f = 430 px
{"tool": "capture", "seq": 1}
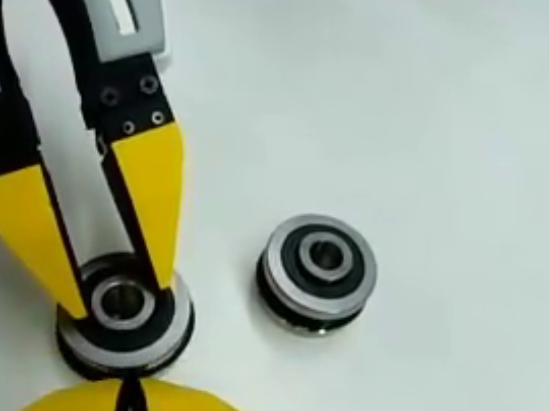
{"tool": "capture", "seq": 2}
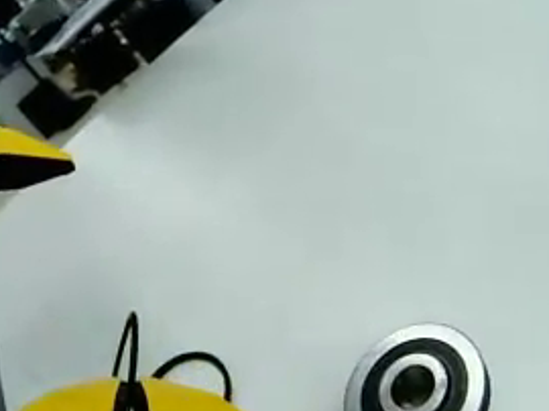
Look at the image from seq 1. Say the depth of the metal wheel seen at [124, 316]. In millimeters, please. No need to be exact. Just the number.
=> 120
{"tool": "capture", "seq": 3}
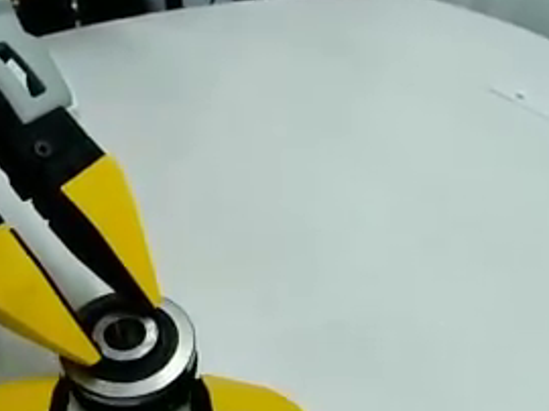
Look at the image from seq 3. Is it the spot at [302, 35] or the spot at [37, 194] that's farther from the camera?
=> spot at [302, 35]
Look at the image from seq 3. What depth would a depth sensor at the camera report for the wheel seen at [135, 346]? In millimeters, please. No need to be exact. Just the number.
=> 117
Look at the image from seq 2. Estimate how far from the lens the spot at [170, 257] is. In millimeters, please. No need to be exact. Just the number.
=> 235
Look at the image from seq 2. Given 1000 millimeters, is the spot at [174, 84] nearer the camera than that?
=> Yep.
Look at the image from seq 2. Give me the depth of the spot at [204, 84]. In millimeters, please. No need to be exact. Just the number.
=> 394
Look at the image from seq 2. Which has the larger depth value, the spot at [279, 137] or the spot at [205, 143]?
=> spot at [205, 143]
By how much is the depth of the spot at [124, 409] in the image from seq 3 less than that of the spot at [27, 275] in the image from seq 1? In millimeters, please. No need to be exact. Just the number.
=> 28
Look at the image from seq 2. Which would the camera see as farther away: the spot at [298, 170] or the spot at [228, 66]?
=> spot at [228, 66]
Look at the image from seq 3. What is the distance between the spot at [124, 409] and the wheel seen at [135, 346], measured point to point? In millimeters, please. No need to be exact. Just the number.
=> 20
